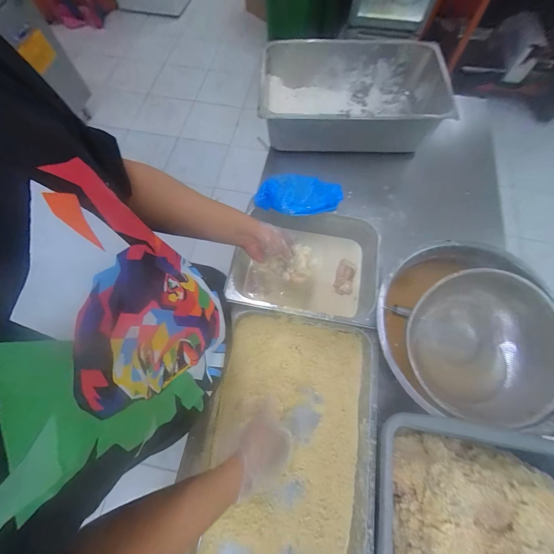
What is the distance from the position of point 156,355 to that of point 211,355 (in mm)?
108

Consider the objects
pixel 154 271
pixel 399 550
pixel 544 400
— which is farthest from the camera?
pixel 544 400

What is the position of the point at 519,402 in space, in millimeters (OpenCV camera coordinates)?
(440, 228, 470)

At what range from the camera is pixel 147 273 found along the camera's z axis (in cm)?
25.5

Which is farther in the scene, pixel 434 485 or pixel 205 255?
pixel 205 255

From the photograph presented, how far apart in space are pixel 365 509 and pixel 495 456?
0.830ft

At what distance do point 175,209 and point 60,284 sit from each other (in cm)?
29.6

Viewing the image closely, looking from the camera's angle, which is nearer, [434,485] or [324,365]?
[434,485]

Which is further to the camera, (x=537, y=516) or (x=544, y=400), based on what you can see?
(x=544, y=400)

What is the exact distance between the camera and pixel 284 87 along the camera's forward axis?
0.85 meters

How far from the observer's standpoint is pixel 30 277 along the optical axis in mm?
161

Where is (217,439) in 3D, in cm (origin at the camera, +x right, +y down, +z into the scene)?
(-11.7, 32.0, 51.0)

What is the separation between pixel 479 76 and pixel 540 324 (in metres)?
2.29

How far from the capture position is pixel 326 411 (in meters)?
0.55

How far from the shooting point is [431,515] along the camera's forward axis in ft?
1.23

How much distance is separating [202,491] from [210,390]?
5.11 inches

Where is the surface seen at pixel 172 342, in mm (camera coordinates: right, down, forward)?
(-119, 74, 294)

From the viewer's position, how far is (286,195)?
22.35 inches

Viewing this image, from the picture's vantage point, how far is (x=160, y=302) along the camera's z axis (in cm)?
27.2

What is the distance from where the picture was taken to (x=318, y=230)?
0.66m

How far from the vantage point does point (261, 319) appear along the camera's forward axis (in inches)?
23.09

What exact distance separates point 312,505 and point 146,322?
0.50m

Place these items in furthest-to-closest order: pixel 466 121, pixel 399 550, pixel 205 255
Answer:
pixel 466 121
pixel 205 255
pixel 399 550
